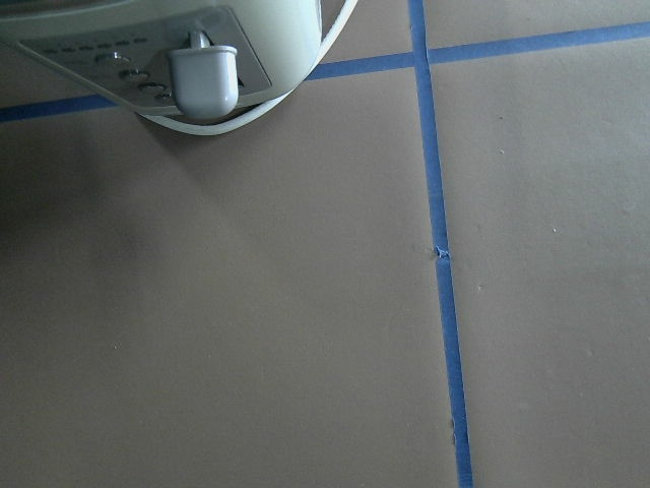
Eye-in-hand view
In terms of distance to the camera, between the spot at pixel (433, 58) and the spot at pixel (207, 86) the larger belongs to the spot at pixel (433, 58).
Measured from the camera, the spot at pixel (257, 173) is 13.0 in away.
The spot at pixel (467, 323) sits 12.9 in from the camera.
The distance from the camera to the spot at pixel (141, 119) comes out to 13.1 in.
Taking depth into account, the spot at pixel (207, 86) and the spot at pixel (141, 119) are 6.5 in apart.
